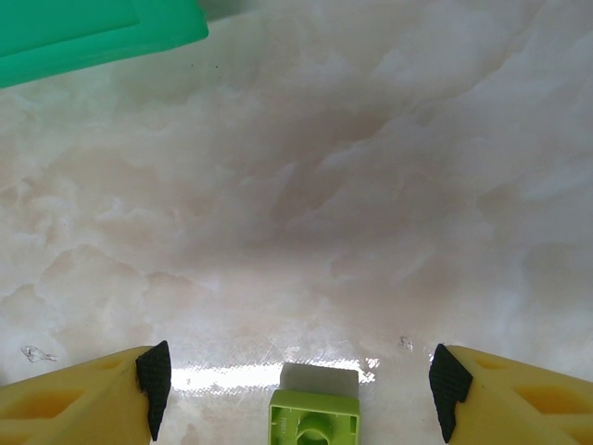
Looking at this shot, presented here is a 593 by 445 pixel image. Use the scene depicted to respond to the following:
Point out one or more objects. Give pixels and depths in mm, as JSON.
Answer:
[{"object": "lime brick", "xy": [315, 420], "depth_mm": 128}]

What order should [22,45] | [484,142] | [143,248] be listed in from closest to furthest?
[22,45], [484,142], [143,248]

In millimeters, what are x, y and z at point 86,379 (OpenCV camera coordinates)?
(-42, 30, 72)

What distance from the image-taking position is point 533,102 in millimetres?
116

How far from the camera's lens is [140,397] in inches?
3.11

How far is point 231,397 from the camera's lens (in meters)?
0.14

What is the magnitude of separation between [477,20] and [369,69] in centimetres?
3.7

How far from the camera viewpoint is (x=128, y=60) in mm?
133

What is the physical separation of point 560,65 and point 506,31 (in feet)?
0.07

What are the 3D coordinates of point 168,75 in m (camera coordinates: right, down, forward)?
(-0.047, -0.055, 0.132)

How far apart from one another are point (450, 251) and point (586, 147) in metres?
0.05

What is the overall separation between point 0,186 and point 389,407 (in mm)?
177

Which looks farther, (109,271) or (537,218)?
(109,271)

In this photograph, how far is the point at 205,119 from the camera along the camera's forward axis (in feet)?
0.43

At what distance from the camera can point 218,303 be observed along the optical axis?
0.14 meters

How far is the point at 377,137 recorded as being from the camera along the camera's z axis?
0.12 m

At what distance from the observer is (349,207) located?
0.13 metres
